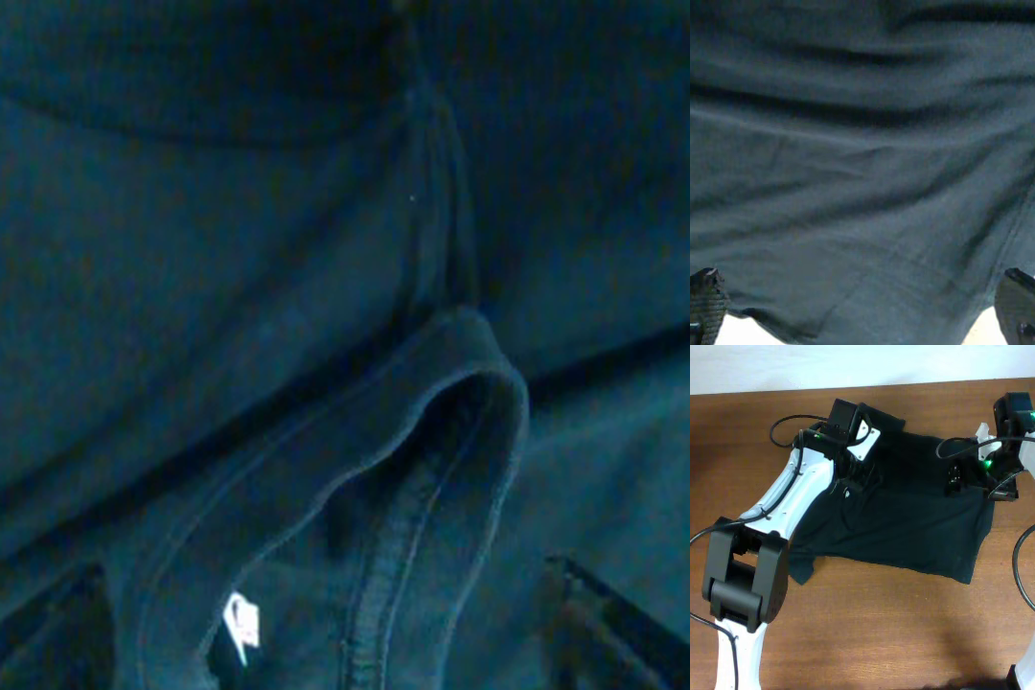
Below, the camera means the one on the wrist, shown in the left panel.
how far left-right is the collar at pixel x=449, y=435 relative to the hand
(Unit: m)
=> right: 0.027 m
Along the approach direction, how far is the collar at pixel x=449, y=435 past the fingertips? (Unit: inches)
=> 1.9 in
